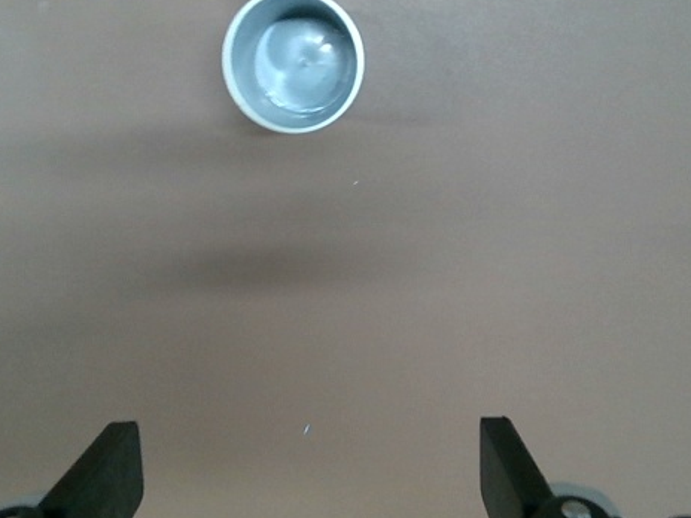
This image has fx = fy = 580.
[request] What's the planar correction from the current tool axis to the cup in centimetres? Number only. Count left and down as positive.
[reply] (2.9, -15.2)
[request] What is the depth gap between the gripper fingertips and the cup, along the approach direction only in centimetres? Number only.
[reply] 28.2
